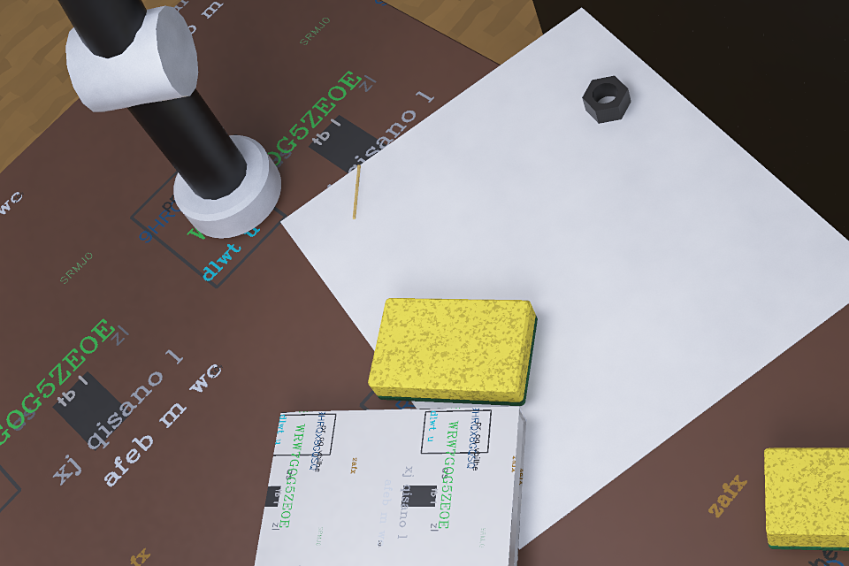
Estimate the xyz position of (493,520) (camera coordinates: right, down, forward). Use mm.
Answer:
(46, 158, 804)

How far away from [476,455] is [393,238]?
0.218 m

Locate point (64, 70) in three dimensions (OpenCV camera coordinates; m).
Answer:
(-0.683, -0.403, 2.295)

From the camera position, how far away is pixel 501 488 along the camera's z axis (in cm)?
81.4

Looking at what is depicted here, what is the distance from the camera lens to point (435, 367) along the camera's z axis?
0.872 metres

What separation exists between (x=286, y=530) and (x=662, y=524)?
0.258 meters

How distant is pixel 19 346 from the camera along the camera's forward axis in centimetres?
103.1

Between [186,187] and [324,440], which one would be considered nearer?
[324,440]

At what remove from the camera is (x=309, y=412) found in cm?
88.6

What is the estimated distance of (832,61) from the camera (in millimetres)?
1252

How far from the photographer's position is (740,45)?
1.351m

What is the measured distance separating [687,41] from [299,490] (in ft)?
2.677

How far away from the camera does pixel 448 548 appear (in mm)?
803

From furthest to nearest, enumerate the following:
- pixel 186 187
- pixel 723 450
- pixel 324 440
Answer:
pixel 186 187 > pixel 324 440 > pixel 723 450

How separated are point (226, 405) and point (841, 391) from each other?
45.2 centimetres

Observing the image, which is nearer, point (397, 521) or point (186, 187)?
point (397, 521)

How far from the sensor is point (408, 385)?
87.2cm
